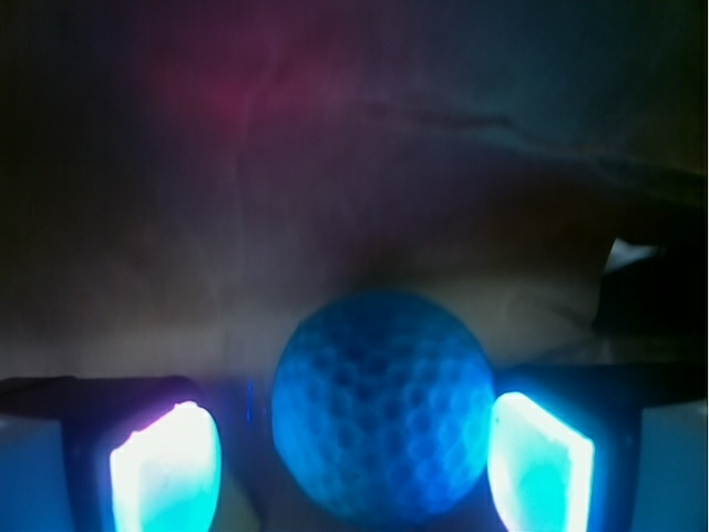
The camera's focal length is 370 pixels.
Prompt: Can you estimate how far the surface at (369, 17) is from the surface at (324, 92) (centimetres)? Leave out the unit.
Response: 2.6

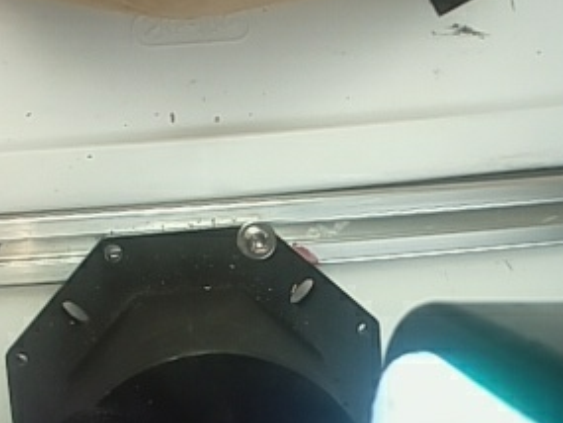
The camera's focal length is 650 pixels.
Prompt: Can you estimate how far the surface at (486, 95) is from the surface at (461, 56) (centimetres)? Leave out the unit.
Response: 2.0

